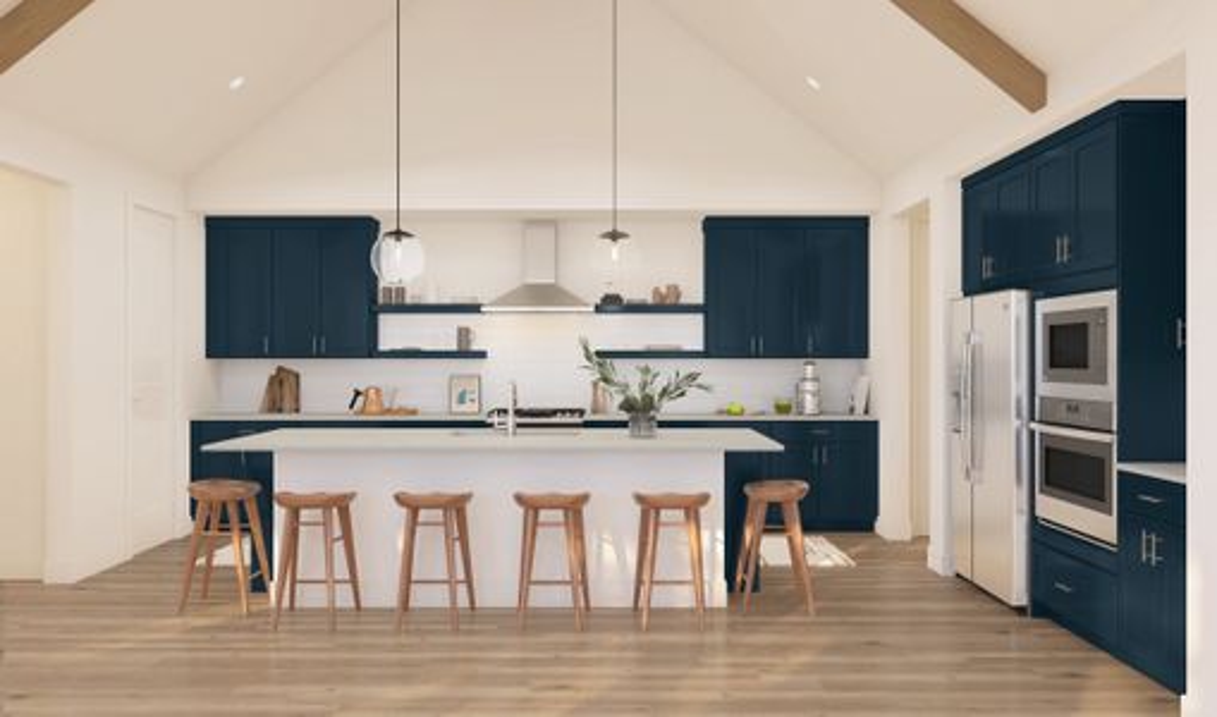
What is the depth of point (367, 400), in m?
8.28
